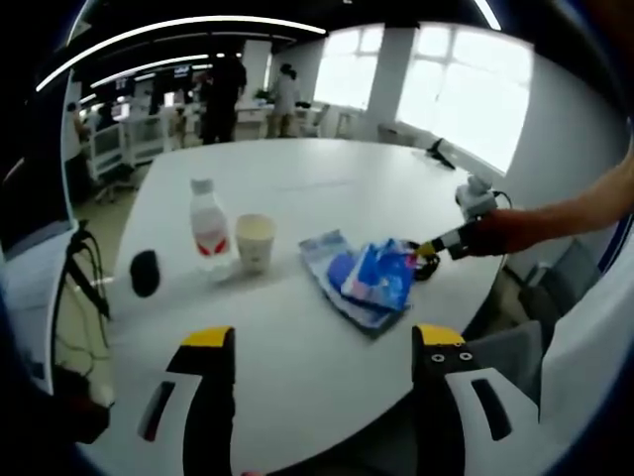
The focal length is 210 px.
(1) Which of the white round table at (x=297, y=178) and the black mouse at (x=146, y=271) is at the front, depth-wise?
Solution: The black mouse is in front.
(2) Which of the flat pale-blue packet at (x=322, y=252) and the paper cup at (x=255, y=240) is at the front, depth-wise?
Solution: The paper cup is in front.
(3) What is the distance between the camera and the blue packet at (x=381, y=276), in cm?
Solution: Looks like 34.4 centimetres.
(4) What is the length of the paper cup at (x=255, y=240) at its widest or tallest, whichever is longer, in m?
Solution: 0.099 metres, roughly.
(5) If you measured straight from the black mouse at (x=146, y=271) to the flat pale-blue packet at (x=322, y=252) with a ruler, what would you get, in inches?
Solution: Estimated: 13.3 inches.
